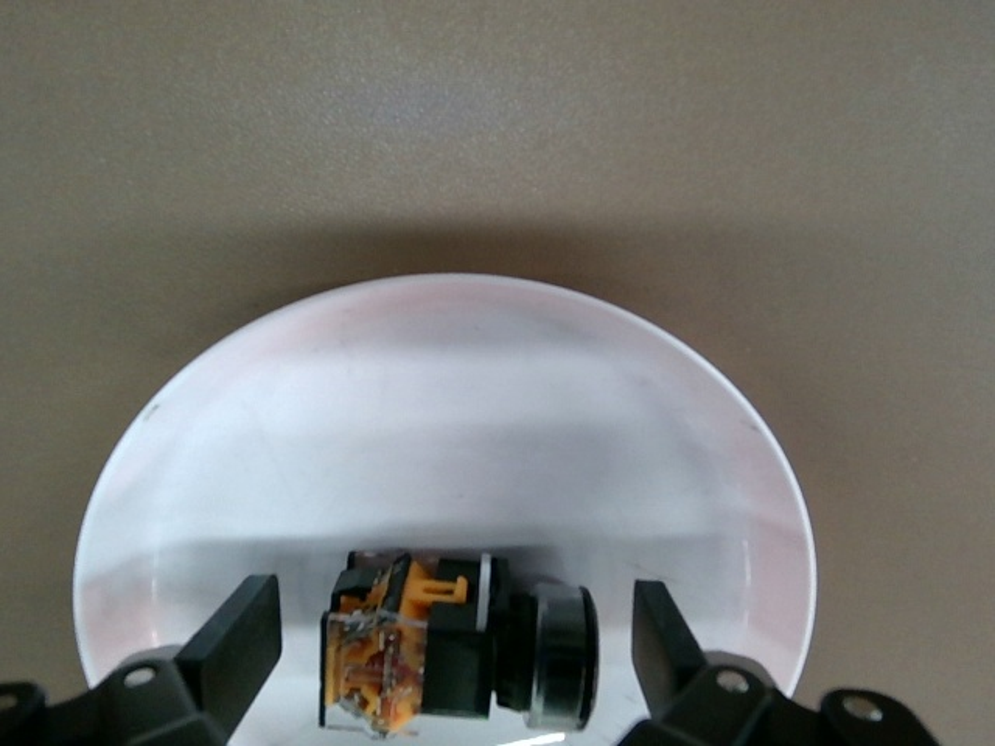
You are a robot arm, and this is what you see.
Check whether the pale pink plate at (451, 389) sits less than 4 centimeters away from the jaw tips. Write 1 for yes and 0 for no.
0
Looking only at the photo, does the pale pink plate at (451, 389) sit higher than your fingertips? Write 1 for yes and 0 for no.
1
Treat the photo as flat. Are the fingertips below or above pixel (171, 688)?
above
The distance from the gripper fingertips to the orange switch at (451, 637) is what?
about 2.4 centimeters
